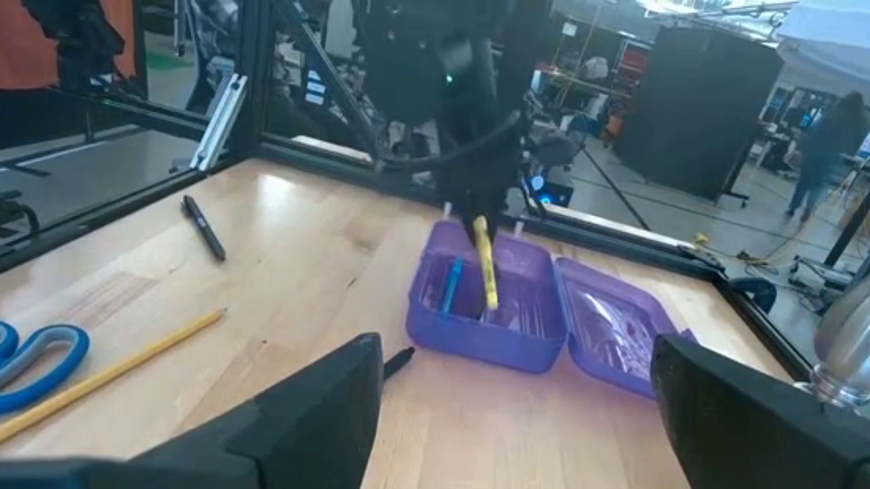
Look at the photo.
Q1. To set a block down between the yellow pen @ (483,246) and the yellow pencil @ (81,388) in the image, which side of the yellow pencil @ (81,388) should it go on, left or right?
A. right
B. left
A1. A.

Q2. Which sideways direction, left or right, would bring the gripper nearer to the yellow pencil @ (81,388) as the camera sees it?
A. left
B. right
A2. A.

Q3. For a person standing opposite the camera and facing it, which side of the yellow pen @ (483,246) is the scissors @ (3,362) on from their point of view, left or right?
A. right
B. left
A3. A.

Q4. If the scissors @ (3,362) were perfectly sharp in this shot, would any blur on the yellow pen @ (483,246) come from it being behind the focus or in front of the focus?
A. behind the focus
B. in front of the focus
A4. A.

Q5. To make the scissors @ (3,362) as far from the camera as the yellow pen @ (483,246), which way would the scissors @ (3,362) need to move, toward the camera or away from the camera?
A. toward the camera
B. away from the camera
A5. B.

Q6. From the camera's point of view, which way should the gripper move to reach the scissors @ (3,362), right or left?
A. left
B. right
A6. A.

